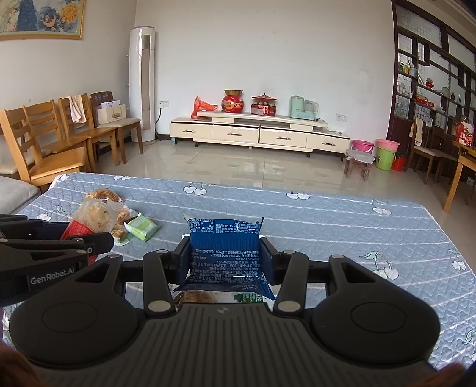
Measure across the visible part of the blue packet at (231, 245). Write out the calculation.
Actual size ≈ 4.0 cm
Edges: (226, 291), (234, 219)
Size in the image = √((234 − 226)² + (291 − 219)²) = 72 px
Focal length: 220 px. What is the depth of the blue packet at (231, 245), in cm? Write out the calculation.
Distance from the camera = focal length × actual size / size in the image = 220 × 4.0 / 72 = 12.2 cm
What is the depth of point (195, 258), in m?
0.118
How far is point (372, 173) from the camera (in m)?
2.050
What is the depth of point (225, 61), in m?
2.316
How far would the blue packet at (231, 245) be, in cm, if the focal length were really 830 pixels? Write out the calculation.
Distance from the camera = focal length × actual size / size in the image = 830 × 4.0 / 72 = 46.1 cm
